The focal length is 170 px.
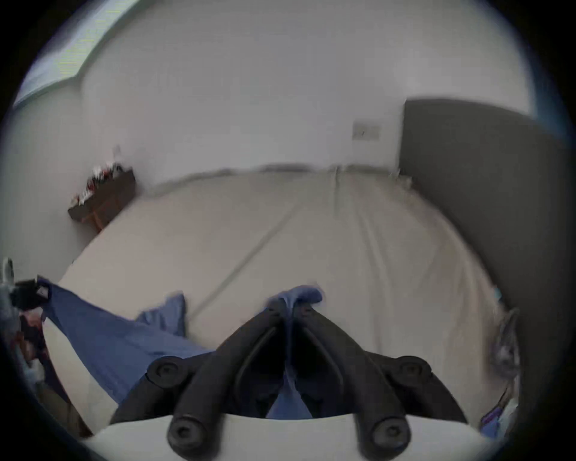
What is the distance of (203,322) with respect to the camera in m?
0.314

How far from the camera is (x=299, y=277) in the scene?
1.315 feet

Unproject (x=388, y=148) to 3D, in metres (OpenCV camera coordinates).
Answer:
(0.664, -0.541, 0.910)

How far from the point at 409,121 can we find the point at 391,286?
0.950 m

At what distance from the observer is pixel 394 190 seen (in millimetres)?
728

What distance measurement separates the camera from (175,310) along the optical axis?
32.9 cm

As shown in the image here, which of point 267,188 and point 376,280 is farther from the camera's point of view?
point 267,188

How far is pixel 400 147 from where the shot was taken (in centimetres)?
86.8

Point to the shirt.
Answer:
(293, 298)

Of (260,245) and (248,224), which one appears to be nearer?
(260,245)

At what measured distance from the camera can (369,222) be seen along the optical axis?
0.542m

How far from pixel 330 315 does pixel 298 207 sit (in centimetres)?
43.3

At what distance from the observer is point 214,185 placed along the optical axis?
0.964m

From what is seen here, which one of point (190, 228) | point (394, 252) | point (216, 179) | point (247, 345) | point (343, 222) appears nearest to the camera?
point (247, 345)

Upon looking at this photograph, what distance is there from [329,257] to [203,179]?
1.069m

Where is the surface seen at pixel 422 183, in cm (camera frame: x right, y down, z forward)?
(70.3, -24.8, 68.5)

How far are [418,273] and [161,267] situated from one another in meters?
0.760

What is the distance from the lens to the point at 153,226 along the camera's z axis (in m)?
0.662
